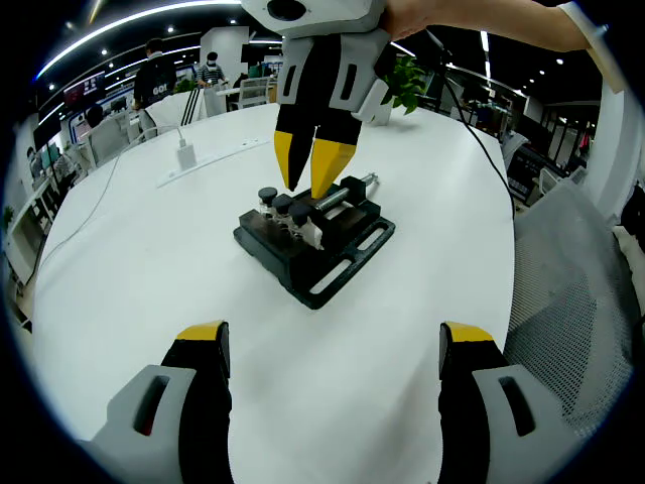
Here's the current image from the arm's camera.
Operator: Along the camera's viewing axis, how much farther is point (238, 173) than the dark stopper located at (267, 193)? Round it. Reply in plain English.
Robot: By about 16 cm.
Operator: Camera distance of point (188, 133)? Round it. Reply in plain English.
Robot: Its depth is about 60 cm.
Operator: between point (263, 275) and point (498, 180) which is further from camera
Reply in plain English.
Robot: I think point (498, 180).
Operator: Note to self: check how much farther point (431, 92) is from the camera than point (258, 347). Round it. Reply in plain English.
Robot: 133 cm behind.
